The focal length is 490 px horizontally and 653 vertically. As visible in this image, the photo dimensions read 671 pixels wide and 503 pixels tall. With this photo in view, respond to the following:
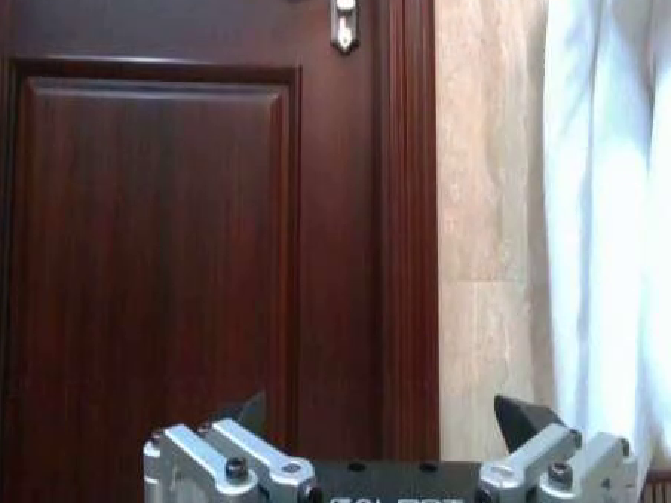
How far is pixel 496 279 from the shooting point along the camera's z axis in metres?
0.681

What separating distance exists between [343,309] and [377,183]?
0.535ft

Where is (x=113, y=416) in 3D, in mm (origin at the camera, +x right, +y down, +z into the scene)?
(-335, 188, 751)

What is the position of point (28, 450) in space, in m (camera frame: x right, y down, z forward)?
(-0.455, 0.222, 0.741)

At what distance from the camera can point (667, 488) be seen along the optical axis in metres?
0.642

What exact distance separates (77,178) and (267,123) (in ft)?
0.981

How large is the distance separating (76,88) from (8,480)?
454 mm

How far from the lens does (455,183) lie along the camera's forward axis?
68.8 cm

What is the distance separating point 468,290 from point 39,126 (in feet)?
2.225

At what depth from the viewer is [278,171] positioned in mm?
781

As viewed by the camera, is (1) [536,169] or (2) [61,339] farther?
(2) [61,339]

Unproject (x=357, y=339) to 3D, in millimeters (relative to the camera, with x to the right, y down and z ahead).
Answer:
(37, 104, 772)

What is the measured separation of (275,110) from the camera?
30.99 inches

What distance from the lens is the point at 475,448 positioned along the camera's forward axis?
2.165 ft

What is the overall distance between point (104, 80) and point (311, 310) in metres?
0.424

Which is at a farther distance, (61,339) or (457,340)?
(61,339)

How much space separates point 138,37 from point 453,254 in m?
0.555

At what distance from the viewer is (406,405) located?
2.110 feet

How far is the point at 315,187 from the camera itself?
0.783 metres

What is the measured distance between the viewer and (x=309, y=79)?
31.22 inches
